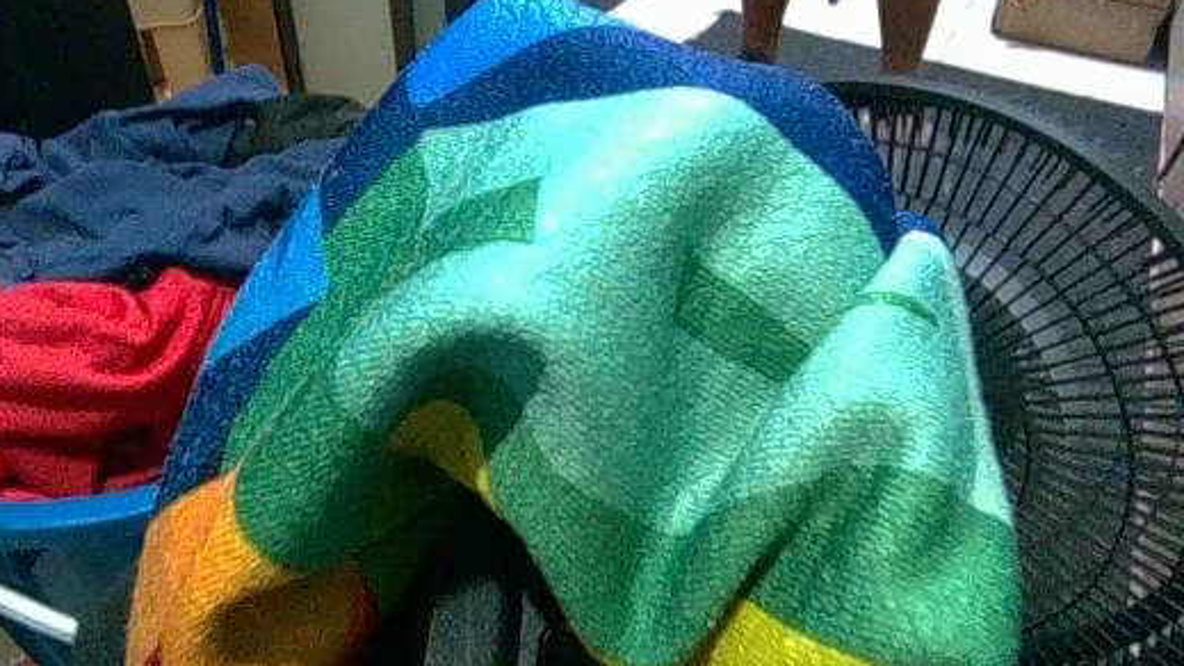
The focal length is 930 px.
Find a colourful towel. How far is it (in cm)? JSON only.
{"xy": [630, 350], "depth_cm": 6.3}
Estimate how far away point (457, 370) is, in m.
0.063
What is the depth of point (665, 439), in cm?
6.6
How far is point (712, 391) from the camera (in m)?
0.068
